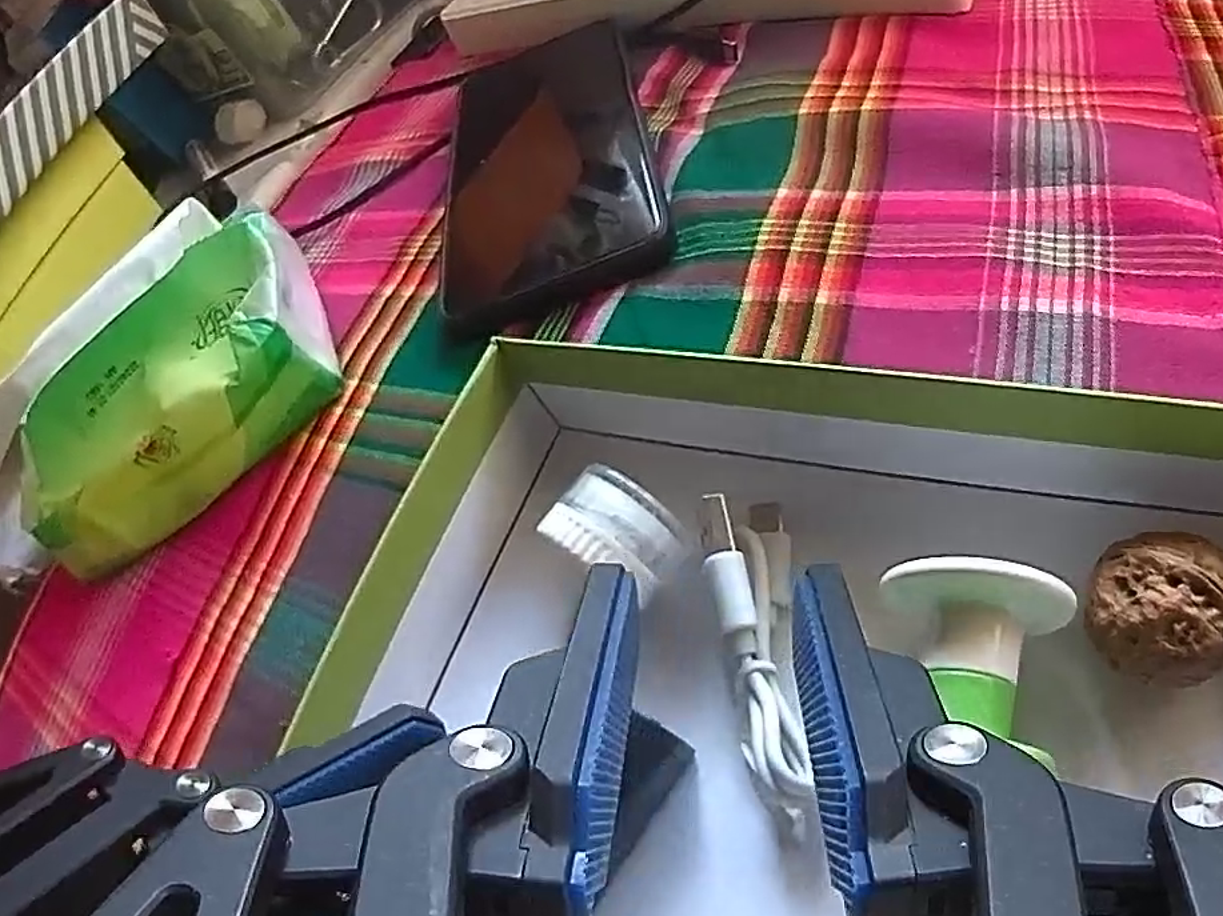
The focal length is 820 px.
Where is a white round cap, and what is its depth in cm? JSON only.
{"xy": [614, 531], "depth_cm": 15.1}
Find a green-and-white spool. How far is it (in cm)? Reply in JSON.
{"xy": [974, 624], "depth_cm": 12.0}
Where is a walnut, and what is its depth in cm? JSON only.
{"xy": [1170, 607], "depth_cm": 11.0}
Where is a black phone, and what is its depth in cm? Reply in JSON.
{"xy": [554, 184], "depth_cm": 25.7}
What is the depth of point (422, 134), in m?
0.342
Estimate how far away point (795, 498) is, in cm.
17.1
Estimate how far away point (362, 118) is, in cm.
38.1
